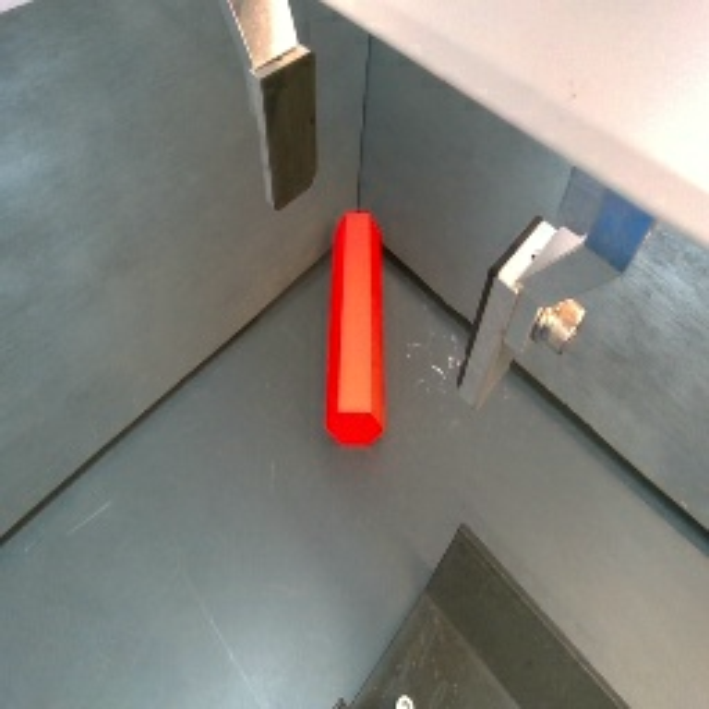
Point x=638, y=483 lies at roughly 29.9 cm from the camera.
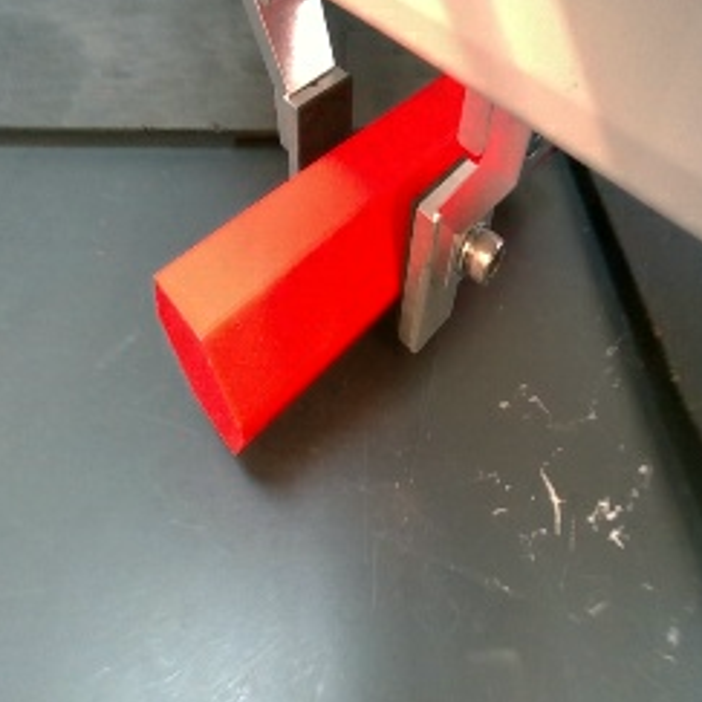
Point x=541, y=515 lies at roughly 12.4 cm from the camera.
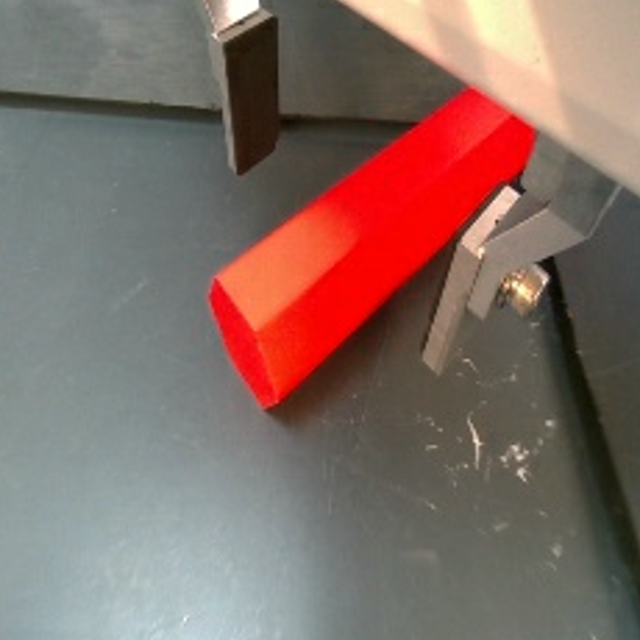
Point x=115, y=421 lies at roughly 15.2 cm from the camera.
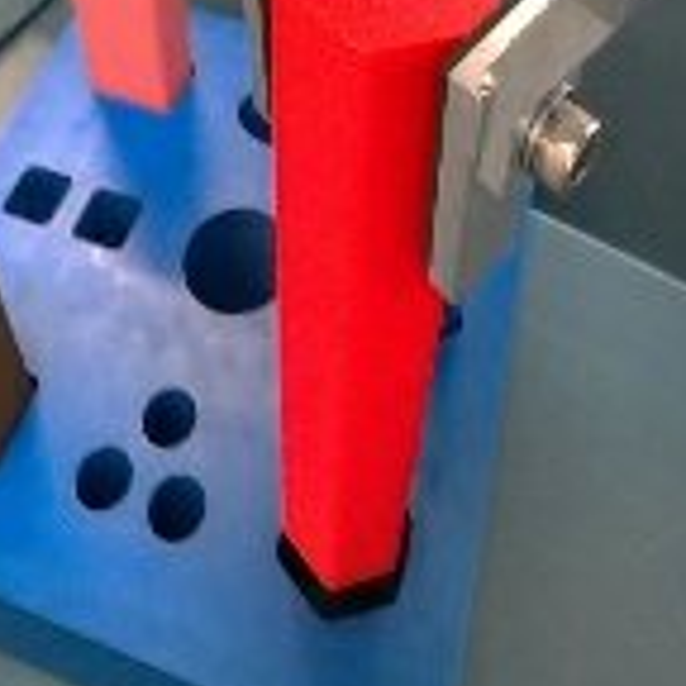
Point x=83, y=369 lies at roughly 26.6 cm from the camera.
